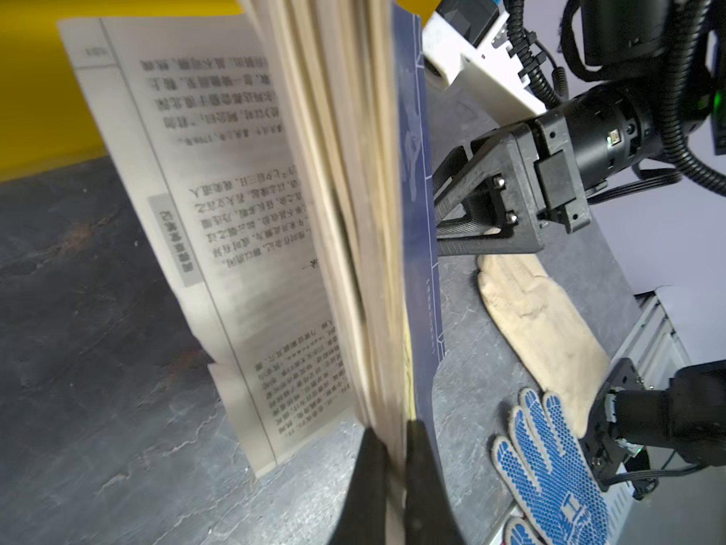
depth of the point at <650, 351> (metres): 0.49
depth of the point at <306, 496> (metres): 0.22
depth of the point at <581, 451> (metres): 0.34
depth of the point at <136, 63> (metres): 0.10
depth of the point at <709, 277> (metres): 0.50
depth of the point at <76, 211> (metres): 0.22
